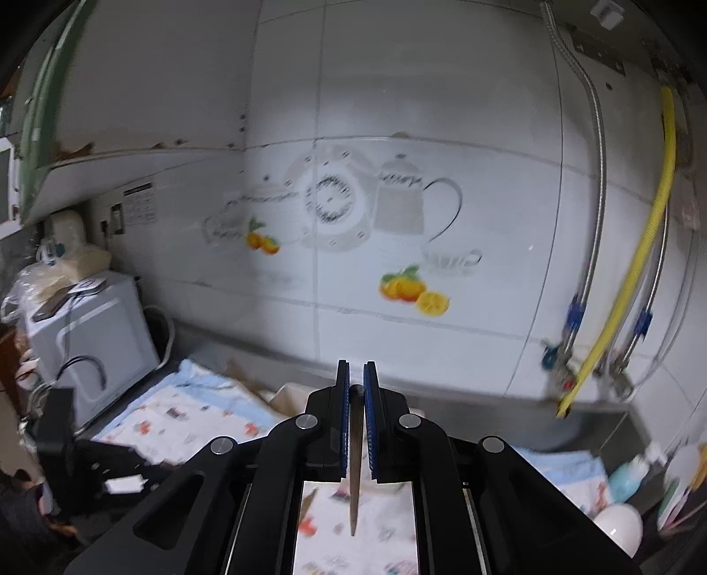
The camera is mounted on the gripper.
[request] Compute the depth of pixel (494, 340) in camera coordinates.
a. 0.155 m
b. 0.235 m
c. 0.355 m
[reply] c
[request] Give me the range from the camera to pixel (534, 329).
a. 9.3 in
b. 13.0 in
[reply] b
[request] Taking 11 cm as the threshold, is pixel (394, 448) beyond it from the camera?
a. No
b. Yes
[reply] a
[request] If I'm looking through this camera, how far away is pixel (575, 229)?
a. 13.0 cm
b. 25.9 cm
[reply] b
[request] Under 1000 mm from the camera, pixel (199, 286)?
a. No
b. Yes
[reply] b
